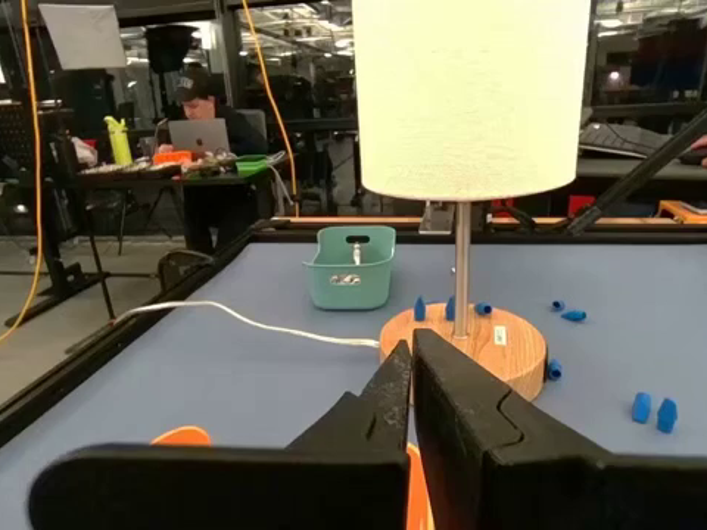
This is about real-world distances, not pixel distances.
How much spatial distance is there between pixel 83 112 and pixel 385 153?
308.2 cm

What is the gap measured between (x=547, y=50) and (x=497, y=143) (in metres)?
0.059

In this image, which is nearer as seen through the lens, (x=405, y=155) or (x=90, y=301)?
(x=405, y=155)

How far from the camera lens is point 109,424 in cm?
36.7

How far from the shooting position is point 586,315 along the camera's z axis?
50.2 centimetres

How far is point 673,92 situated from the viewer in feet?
10.958

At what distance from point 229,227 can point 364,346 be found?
210.6 centimetres

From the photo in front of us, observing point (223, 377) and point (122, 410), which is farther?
point (223, 377)

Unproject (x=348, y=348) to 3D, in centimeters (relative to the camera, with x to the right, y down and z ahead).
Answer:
(-0.5, 8.1, 46.3)

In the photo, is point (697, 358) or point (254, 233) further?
point (254, 233)

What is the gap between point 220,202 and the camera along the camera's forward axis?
2.406 meters

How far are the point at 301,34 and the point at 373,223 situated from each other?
9.980 feet

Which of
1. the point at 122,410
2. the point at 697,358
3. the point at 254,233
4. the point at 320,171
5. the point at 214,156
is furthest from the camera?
the point at 320,171

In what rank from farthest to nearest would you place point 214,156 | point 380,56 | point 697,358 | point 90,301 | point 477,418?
point 90,301, point 214,156, point 697,358, point 380,56, point 477,418

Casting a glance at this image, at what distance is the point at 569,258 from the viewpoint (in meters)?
0.656

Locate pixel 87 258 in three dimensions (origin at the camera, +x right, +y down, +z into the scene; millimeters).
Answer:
(-1768, -44, 3151)

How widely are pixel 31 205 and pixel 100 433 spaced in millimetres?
2367

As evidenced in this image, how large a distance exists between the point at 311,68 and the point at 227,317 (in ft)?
10.832

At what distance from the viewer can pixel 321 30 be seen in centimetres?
341.0

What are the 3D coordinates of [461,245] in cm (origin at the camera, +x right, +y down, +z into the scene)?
(8.4, -1.5, 37.1)

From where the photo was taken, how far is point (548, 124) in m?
0.293

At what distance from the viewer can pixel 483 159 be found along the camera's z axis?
29.1 cm

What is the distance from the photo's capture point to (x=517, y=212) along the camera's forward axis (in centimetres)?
79.1
